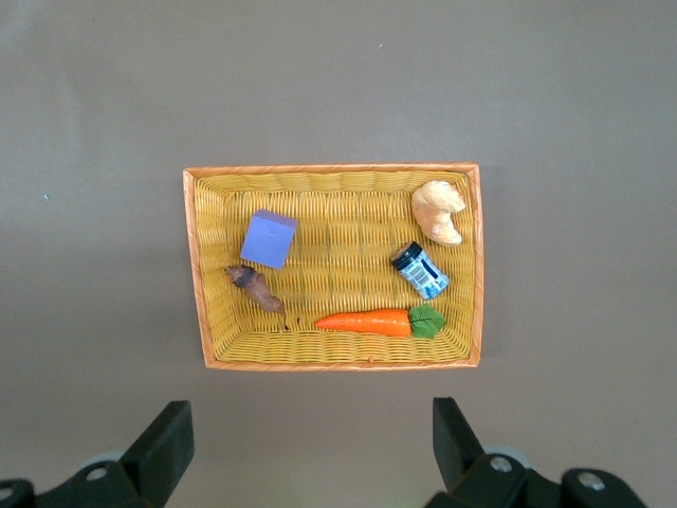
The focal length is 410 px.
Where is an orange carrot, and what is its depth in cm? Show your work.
Pixel: (386, 322)
Opposite edges: (315, 322), (409, 322)
Size in pixels = 409 - 315 = 94 px
Actual size ≈ 14.1 cm
Depth = focal length * actual size / size in pixels = 410 * 14.1 / 94 = 61.5 cm
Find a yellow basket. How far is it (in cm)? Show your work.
Pixel: (351, 209)
Opposite edges: (192, 269), (482, 265)
Size in pixels = sqrt((482 - 192)^2 + (269 - 265)^2) = 290 px
Actual size ≈ 39.5 cm
Depth = focal length * actual size / size in pixels = 410 * 39.5 / 290 = 55.8 cm
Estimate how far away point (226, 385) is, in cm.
64.9
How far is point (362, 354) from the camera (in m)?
0.590
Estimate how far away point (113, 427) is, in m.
0.662
